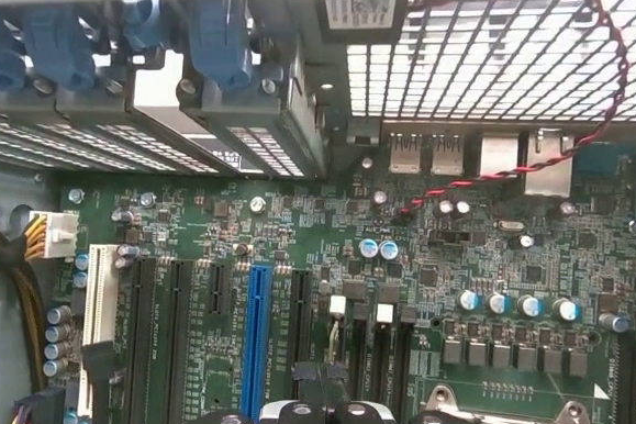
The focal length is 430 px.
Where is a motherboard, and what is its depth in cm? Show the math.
Location: (480, 305)
Edges: (56, 292), (635, 310)
Span in pixels = √((635 - 56)² + (310 - 292)²) = 579 px
True span ≈ 27.9 cm
Depth = focal length × true span / span in pixels = 430 × 27.9 / 579 = 20.7 cm
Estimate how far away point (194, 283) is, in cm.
21.9
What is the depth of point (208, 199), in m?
0.219
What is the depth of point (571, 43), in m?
0.102
